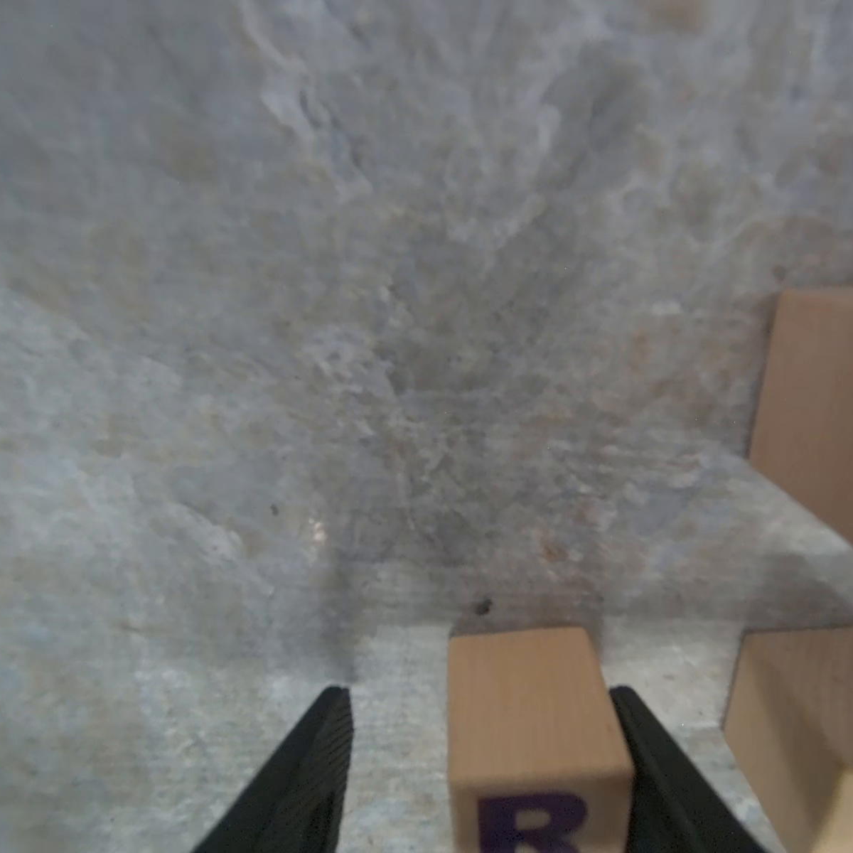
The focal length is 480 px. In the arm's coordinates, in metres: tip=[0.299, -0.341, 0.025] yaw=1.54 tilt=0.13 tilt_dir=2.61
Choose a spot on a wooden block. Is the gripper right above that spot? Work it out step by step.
Wooden block: pixel (540, 765)
Going straight down, the gripper lands at: (480, 705)
Gap right in the picture ≈ 0.008 m
Gap up in the picture ≈ 0.008 m (measured in the arm's xy plane; from this camera angle, the point appears below the landing spot)
Picture right, in the arm's axes = (cos(yaw), sin(yaw)) = (cos(1.54), sin(1.54)) = (0.031, 1.000)
Picture up, in the arm's axes = (-sin(yaw), cos(yaw)) = (-1.000, 0.031)
Move = gap right · picture right + gap up · picture up = 0.008 · (0.031, 1.000) + 0.008 · (-1.000, 0.031) = (-0.008, 0.008) m
Goal = tip + move = (0.299, -0.341) + (-0.008, 0.008) = (0.291, -0.333) m
Distance to move = √((-0.008)² + 0.008²) = 0.011 m
Lined up (within 0.02 m)? 0.011 < 0.02, so yes
